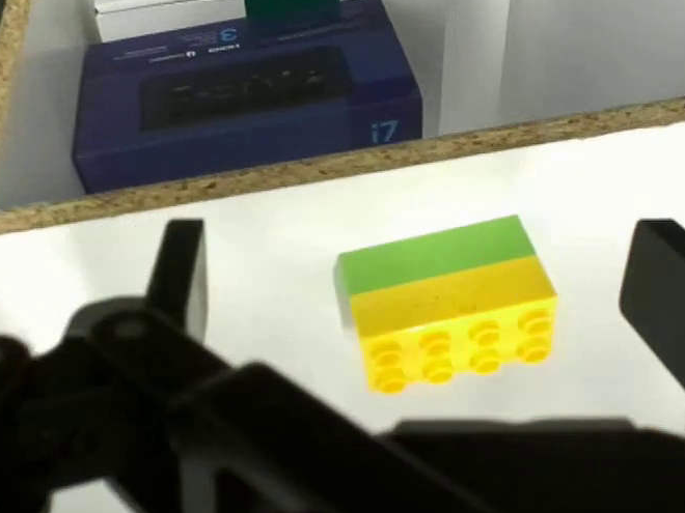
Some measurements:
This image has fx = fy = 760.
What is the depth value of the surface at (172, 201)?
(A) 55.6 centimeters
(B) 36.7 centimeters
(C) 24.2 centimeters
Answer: (C) 24.2 centimeters
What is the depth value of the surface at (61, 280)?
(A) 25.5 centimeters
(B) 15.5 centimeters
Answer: (A) 25.5 centimeters
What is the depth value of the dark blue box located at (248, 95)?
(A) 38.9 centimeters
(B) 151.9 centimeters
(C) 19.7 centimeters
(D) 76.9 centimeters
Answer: (A) 38.9 centimeters
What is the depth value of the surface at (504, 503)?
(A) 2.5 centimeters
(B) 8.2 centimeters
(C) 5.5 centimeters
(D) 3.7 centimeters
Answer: (B) 8.2 centimeters
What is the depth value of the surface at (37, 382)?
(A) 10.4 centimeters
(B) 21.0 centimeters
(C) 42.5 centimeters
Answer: (A) 10.4 centimeters
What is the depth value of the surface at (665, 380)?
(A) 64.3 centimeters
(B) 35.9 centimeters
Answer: (B) 35.9 centimeters
